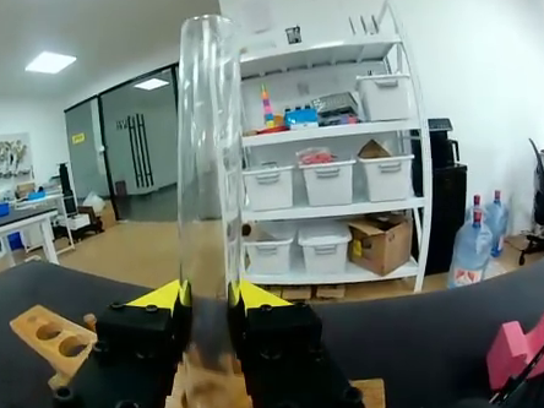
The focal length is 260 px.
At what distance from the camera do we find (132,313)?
0.232ft

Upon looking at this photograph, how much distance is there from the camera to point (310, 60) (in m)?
1.476

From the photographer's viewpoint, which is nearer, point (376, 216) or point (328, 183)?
point (328, 183)

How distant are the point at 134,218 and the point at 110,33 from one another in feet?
9.321

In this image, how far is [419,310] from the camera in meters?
0.236

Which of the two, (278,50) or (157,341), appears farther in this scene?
(278,50)

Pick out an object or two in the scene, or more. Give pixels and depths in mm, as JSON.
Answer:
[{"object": "test tube", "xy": [207, 185], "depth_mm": 93}, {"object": "wooden rack", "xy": [52, 337], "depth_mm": 110}]

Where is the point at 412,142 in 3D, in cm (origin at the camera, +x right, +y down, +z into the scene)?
(99.4, -39.5, 157.9)

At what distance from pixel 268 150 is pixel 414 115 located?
1019mm

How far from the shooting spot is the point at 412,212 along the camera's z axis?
4.911 feet

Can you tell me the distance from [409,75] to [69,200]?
158.42 inches

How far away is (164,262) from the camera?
218.4cm

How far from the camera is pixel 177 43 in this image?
9.765ft

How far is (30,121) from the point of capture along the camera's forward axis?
291.4cm

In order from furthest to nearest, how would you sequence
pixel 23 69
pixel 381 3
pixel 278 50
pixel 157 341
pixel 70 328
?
pixel 23 69
pixel 381 3
pixel 278 50
pixel 70 328
pixel 157 341

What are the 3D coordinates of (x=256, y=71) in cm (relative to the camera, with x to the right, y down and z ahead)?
(-7.3, -89.6, 160.4)

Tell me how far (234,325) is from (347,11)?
2126 mm

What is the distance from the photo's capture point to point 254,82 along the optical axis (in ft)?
5.660
